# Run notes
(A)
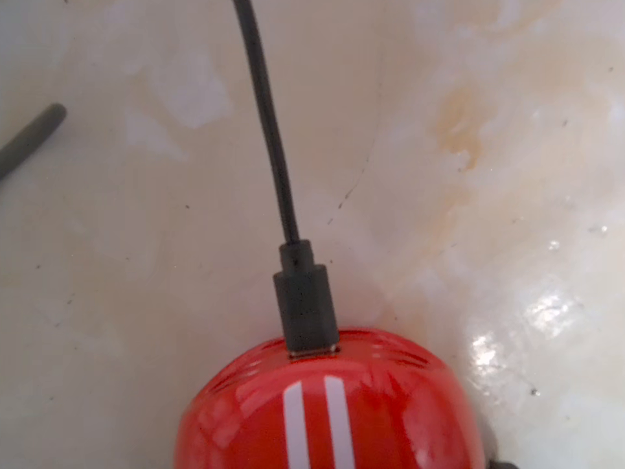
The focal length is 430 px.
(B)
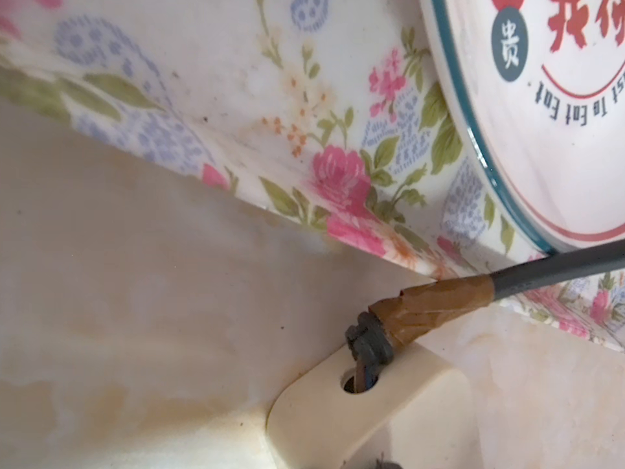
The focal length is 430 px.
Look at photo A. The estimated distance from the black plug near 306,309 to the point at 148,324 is 4.0 centimeters.
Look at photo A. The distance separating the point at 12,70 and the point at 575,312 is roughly 13.0 centimeters.
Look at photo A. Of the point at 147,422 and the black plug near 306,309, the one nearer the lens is the black plug near 306,309.
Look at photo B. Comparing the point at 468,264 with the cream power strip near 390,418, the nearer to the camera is the cream power strip near 390,418.
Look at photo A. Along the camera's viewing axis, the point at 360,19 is 9.1 centimeters out.
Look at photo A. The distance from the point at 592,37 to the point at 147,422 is 12.4 centimeters.
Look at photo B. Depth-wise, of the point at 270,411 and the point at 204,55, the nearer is the point at 204,55.
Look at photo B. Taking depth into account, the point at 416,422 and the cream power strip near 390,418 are 0.8 centimeters apart.
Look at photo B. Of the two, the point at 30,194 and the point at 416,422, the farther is the point at 416,422.
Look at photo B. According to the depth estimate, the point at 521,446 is 17.8 centimeters from the camera.
